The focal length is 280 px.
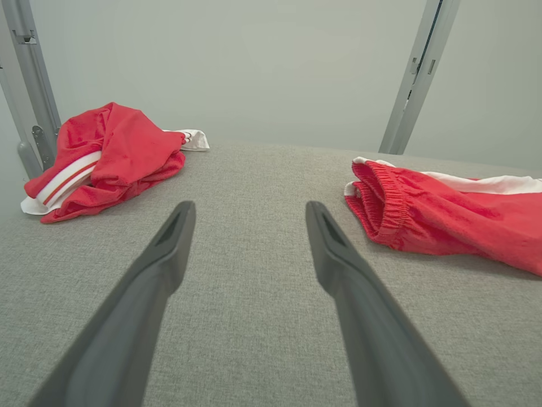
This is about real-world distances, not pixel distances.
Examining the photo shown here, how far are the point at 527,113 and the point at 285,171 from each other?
0.808 m

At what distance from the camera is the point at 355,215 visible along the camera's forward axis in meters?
0.320

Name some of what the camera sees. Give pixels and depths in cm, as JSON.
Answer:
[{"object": "garment", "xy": [472, 220], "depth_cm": 25.4}]

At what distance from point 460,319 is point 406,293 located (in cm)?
4.1

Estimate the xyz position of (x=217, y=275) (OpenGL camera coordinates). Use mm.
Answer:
(-46, -62, -235)

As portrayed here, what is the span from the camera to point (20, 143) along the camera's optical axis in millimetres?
645

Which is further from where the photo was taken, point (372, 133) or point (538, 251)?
point (372, 133)

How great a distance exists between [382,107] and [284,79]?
27.9 cm

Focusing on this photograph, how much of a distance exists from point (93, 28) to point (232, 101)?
398 mm

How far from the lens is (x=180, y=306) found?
0.210 m

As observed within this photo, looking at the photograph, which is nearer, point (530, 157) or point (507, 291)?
point (507, 291)

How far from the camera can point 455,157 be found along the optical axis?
0.863m

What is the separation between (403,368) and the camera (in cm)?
5.7

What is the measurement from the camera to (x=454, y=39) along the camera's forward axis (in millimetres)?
689

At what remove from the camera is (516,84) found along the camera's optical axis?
29.38 inches

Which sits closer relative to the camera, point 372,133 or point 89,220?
point 89,220

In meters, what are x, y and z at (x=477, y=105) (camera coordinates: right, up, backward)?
(0.555, 0.265, -0.778)

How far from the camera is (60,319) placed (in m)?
0.190
